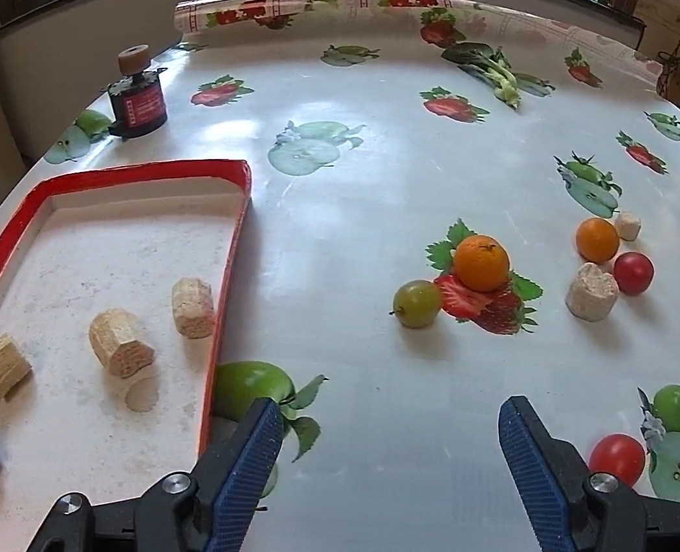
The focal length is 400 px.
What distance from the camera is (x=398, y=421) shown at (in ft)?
0.617

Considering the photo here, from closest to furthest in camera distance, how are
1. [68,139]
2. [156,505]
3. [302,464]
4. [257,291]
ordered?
[156,505] < [302,464] < [257,291] < [68,139]

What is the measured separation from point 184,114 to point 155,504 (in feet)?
1.389

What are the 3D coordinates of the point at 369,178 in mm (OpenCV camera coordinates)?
(22, -79, 313)

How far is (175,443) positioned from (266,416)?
10.5cm

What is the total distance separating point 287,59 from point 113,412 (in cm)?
49.1

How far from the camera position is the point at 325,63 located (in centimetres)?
48.5

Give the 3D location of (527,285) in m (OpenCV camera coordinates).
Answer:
(0.125, 0.005, 0.245)

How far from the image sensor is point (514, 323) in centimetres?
22.6

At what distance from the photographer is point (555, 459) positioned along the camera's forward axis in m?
0.073

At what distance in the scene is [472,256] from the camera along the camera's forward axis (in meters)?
0.228

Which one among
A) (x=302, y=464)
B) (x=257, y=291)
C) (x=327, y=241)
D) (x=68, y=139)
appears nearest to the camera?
(x=302, y=464)

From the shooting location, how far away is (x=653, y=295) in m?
0.243

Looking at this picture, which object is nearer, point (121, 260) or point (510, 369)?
point (510, 369)

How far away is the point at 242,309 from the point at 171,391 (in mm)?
65

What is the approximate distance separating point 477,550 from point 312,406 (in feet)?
0.355

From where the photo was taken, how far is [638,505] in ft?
0.171

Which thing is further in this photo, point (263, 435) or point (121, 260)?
point (121, 260)

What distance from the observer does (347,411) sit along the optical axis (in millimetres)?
192

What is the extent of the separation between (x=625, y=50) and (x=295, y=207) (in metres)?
0.709

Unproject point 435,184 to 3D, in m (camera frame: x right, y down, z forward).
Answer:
(0.076, -0.075, 0.311)

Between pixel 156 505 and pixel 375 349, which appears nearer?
pixel 156 505

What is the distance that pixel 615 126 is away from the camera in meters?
0.438
